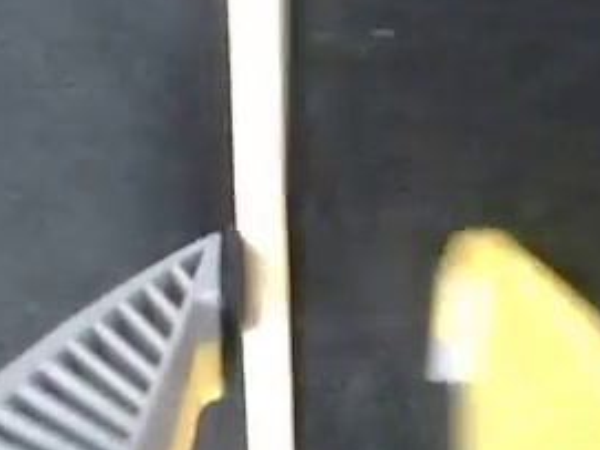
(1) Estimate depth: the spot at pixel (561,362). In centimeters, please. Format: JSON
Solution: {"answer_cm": 10.7}
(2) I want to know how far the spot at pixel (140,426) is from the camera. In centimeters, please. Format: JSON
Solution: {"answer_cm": 9.9}
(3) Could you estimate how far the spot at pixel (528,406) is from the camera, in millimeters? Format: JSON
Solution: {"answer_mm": 102}
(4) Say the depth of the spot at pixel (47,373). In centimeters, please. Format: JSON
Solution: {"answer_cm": 10.3}
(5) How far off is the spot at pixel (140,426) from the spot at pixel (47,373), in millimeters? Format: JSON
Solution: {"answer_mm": 12}
